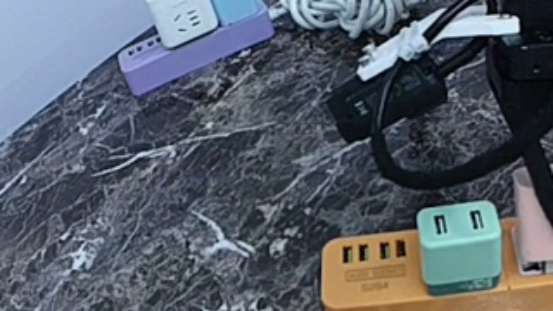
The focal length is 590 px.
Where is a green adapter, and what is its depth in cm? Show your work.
Location: (458, 246)
Edge pixels: (421, 252), (502, 243)
Apparent size = √((502 − 421)² + (252 − 243)²) = 81 px
Real size ≈ 4.0 cm
Depth = focal length × real size ÷ apparent size = 590 × 4.0 ÷ 81 = 29.1 cm
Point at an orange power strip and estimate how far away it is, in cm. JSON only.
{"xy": [381, 279], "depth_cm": 32.6}
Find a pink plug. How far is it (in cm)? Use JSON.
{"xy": [538, 239], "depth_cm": 28.6}
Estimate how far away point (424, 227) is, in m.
0.288
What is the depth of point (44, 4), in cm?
59.5
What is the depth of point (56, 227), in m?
0.464
